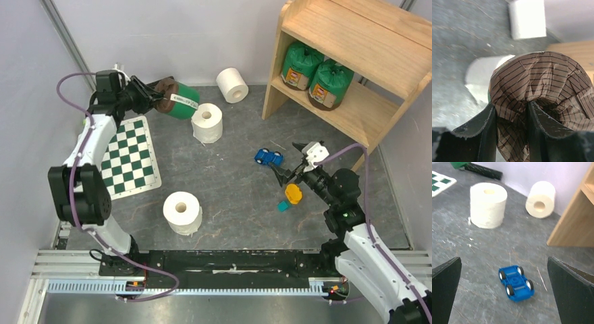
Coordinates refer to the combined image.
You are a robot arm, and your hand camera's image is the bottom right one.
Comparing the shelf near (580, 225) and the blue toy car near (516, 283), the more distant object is the shelf.
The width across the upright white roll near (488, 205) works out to 10.7 cm.
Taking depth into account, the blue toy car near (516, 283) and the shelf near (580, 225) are 25.0 cm apart.
